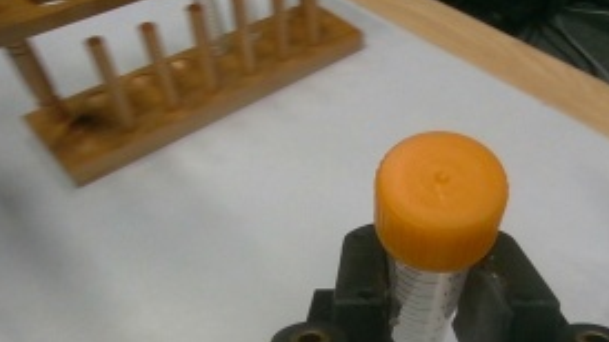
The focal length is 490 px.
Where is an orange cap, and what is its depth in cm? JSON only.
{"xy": [441, 183], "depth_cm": 6.5}
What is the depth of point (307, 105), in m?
0.350
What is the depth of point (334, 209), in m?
0.292
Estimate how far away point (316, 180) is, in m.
0.305
